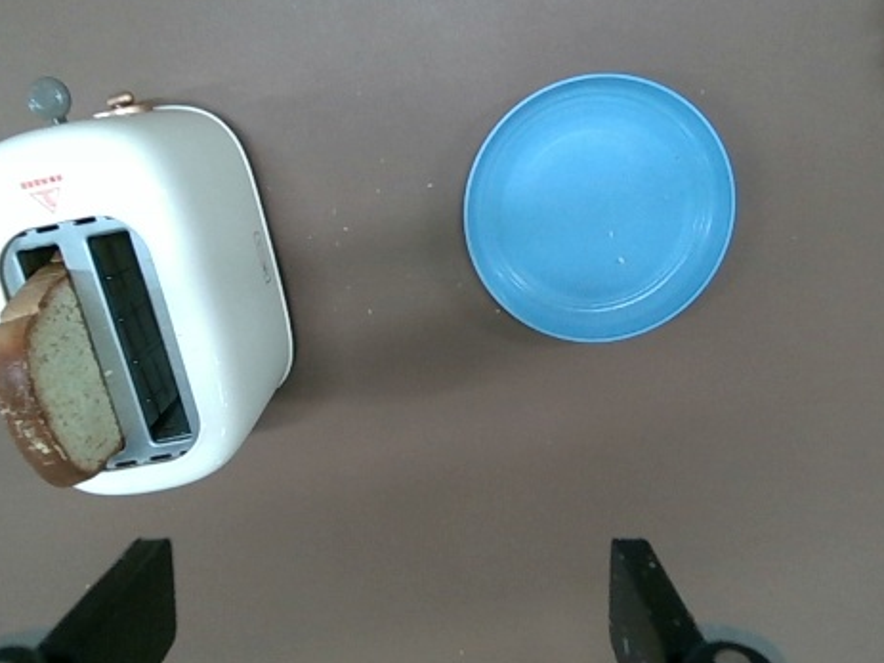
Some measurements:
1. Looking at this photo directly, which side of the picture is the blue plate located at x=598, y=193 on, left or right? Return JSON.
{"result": "right"}
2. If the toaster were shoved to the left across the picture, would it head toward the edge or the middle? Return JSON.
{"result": "the edge"}
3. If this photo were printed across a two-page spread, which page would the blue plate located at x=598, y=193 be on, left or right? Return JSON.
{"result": "right"}
